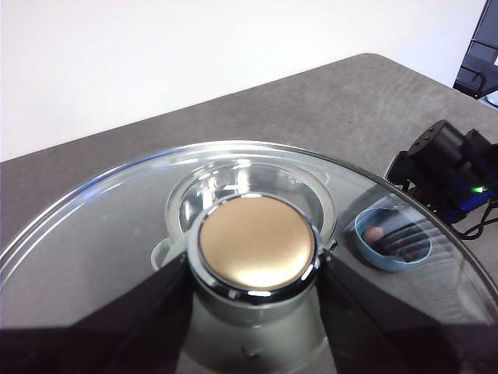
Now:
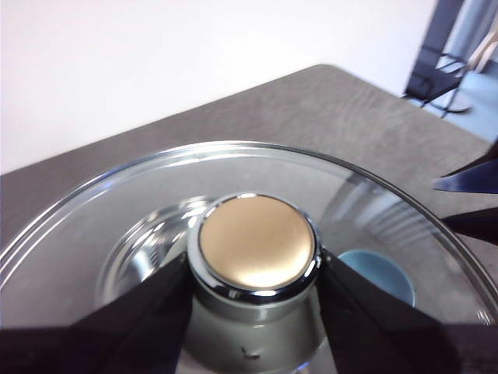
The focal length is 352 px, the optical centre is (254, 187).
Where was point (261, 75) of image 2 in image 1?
[306, 62]
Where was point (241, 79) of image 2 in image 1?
[288, 64]
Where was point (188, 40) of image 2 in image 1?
[241, 26]
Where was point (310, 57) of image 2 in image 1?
[355, 45]
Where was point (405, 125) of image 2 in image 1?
[446, 109]
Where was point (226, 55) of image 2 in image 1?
[275, 41]
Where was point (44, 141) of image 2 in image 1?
[116, 112]
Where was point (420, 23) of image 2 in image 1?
[471, 15]
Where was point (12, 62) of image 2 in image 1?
[96, 41]
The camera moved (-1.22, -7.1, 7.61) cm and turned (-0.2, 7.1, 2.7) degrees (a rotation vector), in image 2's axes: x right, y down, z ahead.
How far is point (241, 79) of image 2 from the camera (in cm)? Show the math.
Same point in image 1: (288, 64)
Lens distortion: small
With the camera's turn undone = (288, 64) rotated by (0.2, -7.1, -2.7) degrees = (238, 63)
Shift in y = 63 - 79 = -16 px
Pixels from centre = 63 - 187 = -124 px
Depth = (focal length * move down - pixels from centre * move ahead) / shift = (352 * (-7.1) - (-124) * 7.61) / (-16) = (-2499.2 - (-943.64)) / (-16) = -1555.56 / (-16) = 97.2 cm
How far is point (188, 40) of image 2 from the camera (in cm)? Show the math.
Same point in image 1: (241, 26)
Lens distortion: small
With the camera's turn undone = (241, 26) rotated by (0.2, -7.1, -2.7) degrees = (189, 24)
Shift in y = 24 - 40 = -16 px
Pixels from centre = 24 - 187 = -163 px
Depth = (focal length * move down - pixels from centre * move ahead) / shift = (352 * (-7.1) - (-163) * 7.61) / (-16) = (-2499.2 - (-1240.43)) / (-16) = -1258.77 / (-16) = 78.7 cm
